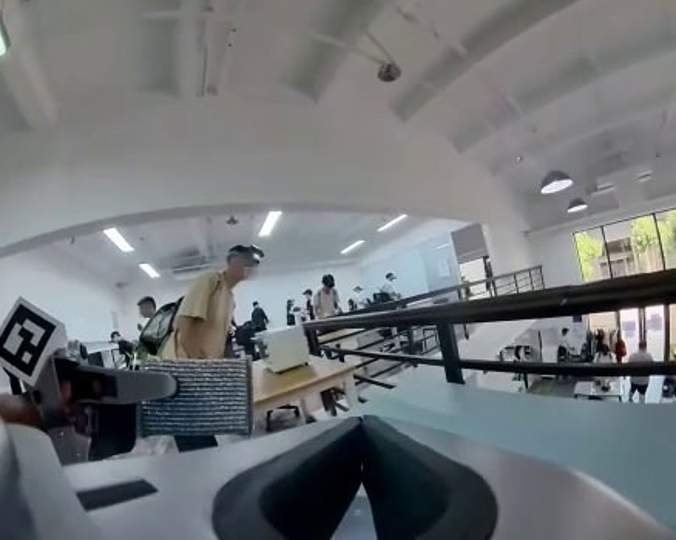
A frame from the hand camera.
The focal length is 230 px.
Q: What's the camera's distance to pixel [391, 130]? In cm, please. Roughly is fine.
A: 323 centimeters, roughly.
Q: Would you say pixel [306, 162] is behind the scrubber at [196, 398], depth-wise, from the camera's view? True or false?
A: true
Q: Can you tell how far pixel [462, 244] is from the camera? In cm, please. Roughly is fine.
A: About 512 centimeters.
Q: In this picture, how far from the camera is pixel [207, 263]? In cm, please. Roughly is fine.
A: About 554 centimeters.
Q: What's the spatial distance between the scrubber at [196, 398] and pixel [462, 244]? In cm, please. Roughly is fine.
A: They're about 586 centimeters apart.
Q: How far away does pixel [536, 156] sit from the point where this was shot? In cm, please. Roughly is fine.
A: Approximately 369 centimeters.
